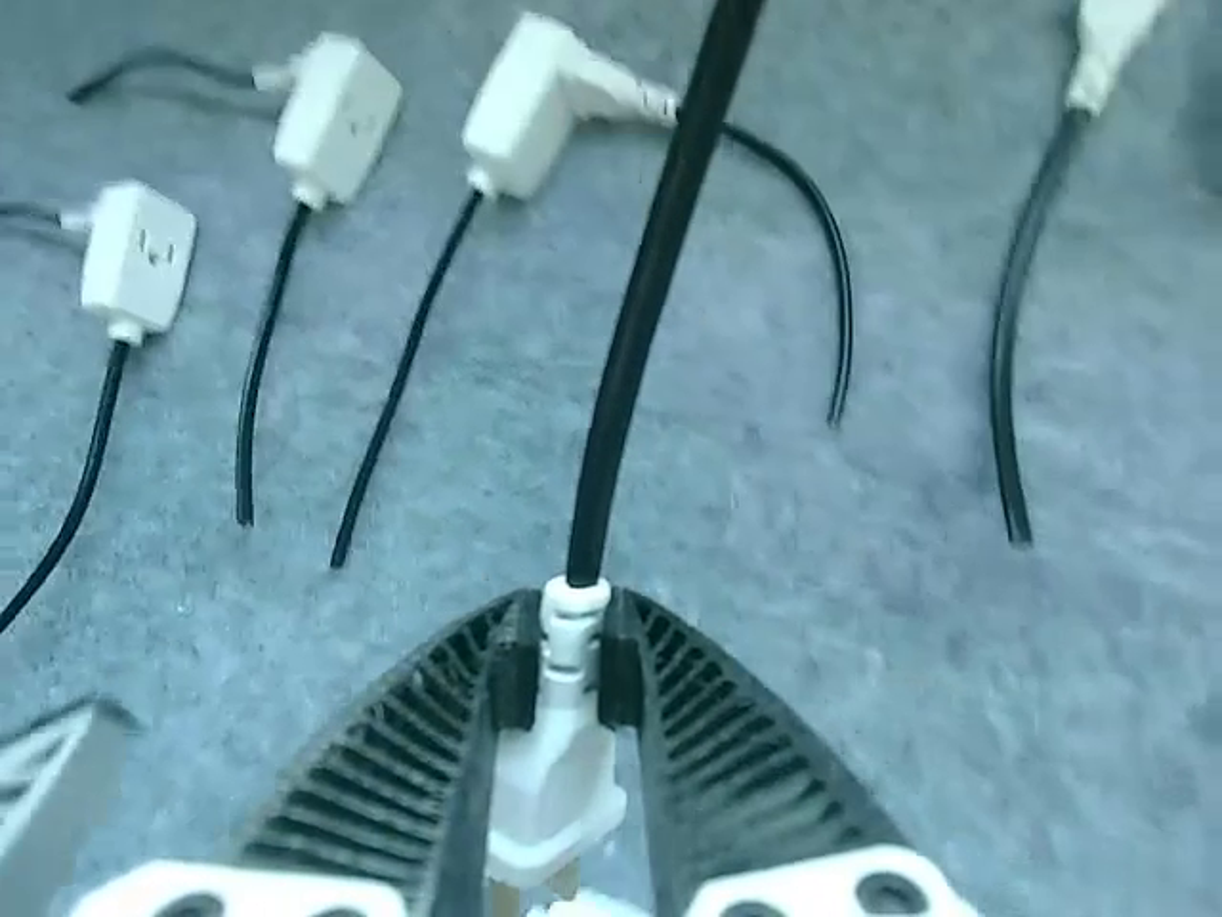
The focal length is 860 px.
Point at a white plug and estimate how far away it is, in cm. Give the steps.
Pixel: (545, 85)
Opposite edges: (518, 198), (604, 57)
Span in the image = sqrt((604 - 518)^2 + (198 - 57)^2) = 165 px
Real span: about 5.2 cm
Depth = focal length * real span / span in the image = 860 * 5.2 / 165 = 27.1 cm
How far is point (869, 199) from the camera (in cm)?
25.4
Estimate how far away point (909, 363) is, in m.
0.238
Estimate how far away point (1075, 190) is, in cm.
23.5
